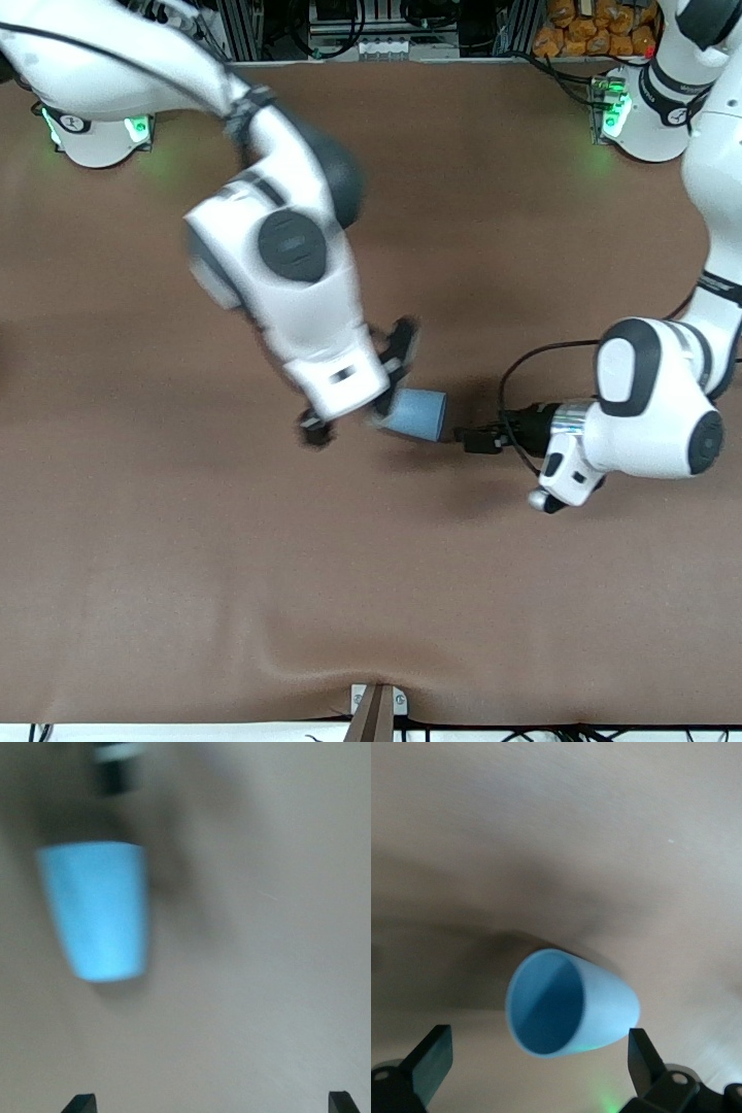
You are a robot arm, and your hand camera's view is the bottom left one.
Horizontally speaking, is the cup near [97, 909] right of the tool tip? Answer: No.
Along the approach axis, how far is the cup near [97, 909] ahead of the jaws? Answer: Roughly 160 mm.
